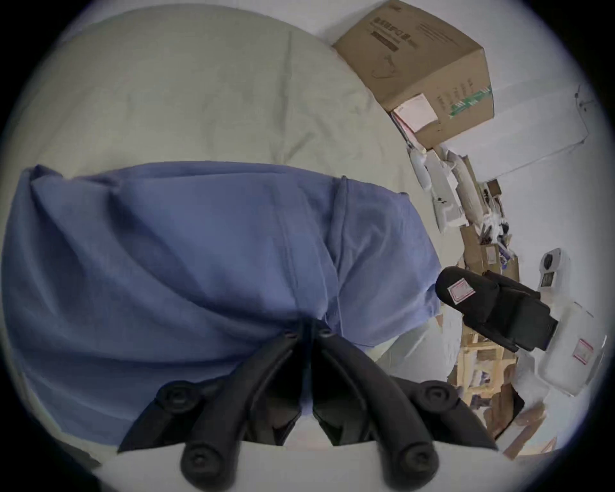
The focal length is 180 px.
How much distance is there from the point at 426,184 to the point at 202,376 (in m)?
0.583

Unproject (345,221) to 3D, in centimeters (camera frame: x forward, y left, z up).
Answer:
(14.9, -3.2, 2.1)

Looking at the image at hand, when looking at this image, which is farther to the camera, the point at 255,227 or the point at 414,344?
the point at 414,344

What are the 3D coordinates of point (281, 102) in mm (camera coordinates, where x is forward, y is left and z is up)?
(173, 32, 173)

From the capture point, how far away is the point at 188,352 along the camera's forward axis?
7.7 cm

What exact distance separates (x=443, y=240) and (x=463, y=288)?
409mm

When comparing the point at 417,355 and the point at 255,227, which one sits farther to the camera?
the point at 417,355

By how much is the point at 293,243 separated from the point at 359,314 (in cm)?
8.3

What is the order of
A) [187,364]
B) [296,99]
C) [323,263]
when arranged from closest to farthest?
[187,364]
[323,263]
[296,99]

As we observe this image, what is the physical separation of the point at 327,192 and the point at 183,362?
16.5 cm

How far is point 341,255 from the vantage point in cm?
14.2

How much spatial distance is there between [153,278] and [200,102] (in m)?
0.157

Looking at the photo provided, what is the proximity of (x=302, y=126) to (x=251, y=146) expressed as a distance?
81 mm

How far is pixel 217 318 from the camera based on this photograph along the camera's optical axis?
0.294 feet

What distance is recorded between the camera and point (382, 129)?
35.7 centimetres

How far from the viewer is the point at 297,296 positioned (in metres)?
0.116

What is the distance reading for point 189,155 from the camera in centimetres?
10.4

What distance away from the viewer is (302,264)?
0.403ft

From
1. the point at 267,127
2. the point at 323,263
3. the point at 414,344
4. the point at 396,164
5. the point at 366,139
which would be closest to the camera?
the point at 323,263

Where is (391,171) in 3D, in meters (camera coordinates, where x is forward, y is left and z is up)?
(0.301, -0.157, 0.141)

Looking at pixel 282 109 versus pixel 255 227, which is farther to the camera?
pixel 282 109

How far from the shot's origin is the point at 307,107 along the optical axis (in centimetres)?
20.1

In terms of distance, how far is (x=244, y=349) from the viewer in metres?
0.095
